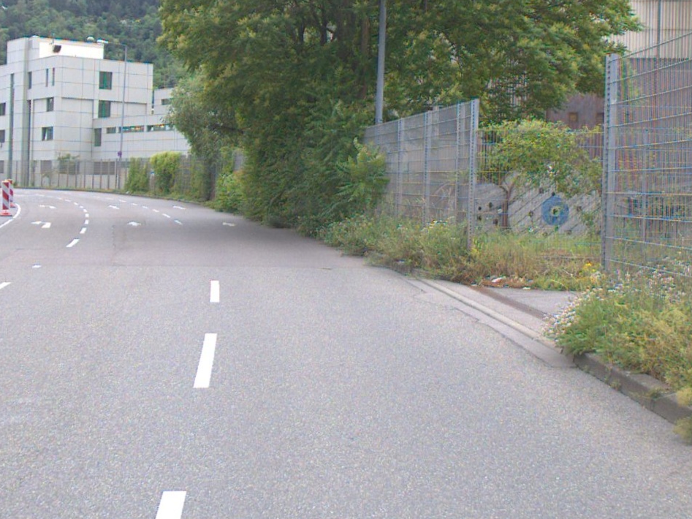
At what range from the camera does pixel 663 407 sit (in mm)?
8188

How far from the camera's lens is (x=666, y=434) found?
754cm

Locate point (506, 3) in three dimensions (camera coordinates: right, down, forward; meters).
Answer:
(3.53, -5.35, 25.69)

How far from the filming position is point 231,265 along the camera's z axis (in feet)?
70.6

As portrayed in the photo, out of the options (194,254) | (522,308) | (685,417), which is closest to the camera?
(685,417)

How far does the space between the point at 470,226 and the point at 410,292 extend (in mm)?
1826

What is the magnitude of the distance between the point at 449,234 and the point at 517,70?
14.2 meters

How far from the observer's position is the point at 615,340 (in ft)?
31.2

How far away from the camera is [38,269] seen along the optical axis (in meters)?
20.4

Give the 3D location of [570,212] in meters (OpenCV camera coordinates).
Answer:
(4.04, -0.81, 21.28)

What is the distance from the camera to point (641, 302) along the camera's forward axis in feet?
32.3

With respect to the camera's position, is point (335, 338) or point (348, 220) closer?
point (335, 338)

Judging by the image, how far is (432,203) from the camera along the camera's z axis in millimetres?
21118

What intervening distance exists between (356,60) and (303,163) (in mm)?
3107

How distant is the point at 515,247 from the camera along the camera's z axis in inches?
707

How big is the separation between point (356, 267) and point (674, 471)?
1521 centimetres

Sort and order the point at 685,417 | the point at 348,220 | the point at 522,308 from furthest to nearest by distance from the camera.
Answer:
the point at 348,220
the point at 522,308
the point at 685,417

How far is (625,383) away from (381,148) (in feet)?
57.4

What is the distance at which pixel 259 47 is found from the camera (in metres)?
27.9

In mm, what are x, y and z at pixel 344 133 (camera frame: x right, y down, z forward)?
(-34, -2859, 28037)

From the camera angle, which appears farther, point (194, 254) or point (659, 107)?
point (194, 254)

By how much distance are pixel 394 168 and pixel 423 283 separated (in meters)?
6.84

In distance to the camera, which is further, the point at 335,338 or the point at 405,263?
the point at 405,263
